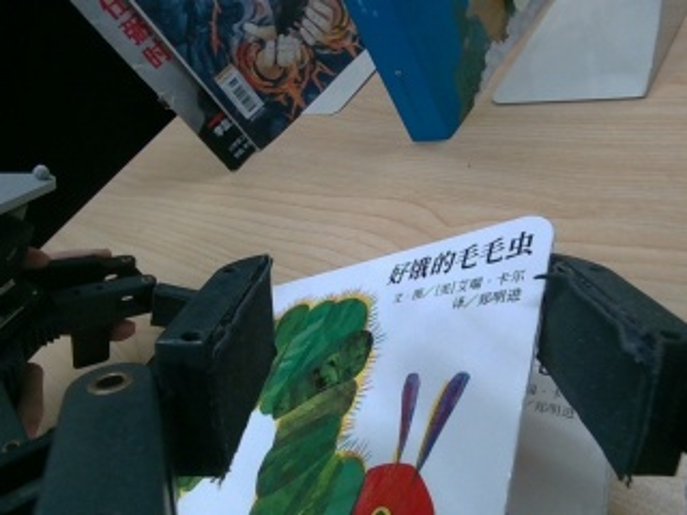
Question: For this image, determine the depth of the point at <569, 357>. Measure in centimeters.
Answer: 8.2

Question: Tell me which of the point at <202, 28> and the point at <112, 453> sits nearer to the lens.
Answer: point at <112, 453>

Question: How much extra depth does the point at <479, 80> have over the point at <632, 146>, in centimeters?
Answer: 8.1

